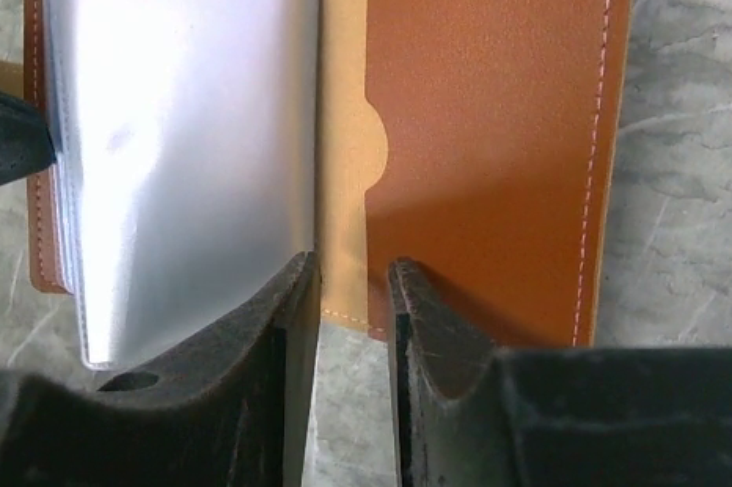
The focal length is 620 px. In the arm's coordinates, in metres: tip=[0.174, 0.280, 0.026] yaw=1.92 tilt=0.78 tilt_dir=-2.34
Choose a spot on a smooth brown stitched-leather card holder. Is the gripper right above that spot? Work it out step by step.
Smooth brown stitched-leather card holder: at (475, 29)
Where the gripper would land: (373, 256)
Offset right in the picture ~ 0.027 m
Offset up in the picture ~ 0.053 m
Picture right, in the arm's axes = (cos(yaw), sin(yaw)) = (cos(1.92), sin(1.92)) = (-0.342, 0.940)
Picture up, in the arm's axes = (-sin(yaw), cos(yaw)) = (-0.940, -0.342)
Move = offset right * picture right + offset up * picture up = 0.027 * (-0.342, 0.940) + 0.053 * (-0.940, -0.342) = (-0.059, 0.007) m
Target = tip + move = (0.174, 0.280) + (-0.059, 0.007) = (0.115, 0.287) m
Distance to move = sqrt((-0.059)**2 + 0.007**2) = 0.059 m
Lined up (within 0.02 m)? 0.059 >= 0.02, so no
